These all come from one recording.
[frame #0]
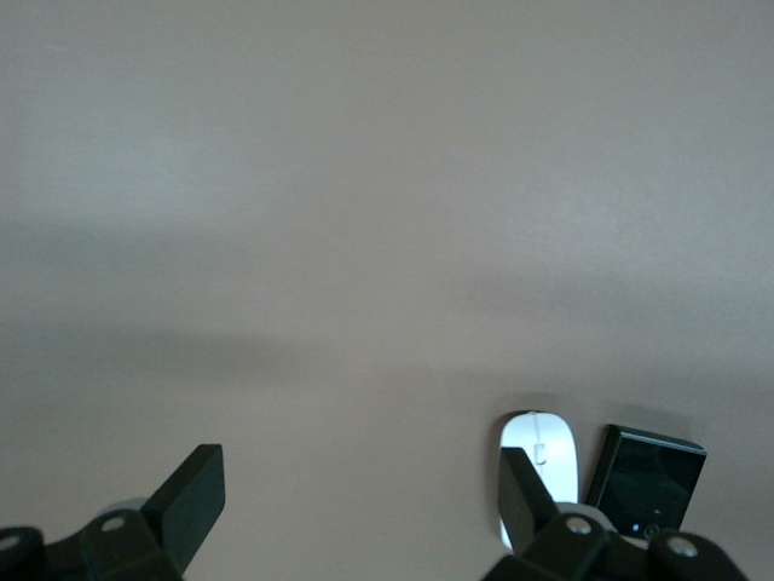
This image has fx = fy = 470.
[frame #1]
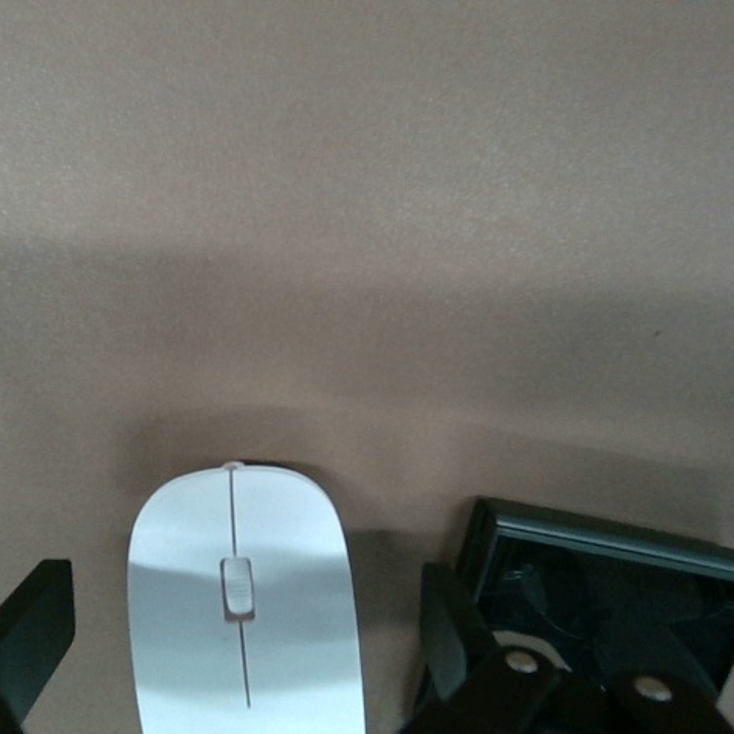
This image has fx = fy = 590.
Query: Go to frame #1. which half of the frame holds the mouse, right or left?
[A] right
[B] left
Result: B
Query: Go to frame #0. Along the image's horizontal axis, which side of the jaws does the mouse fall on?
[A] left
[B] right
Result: B
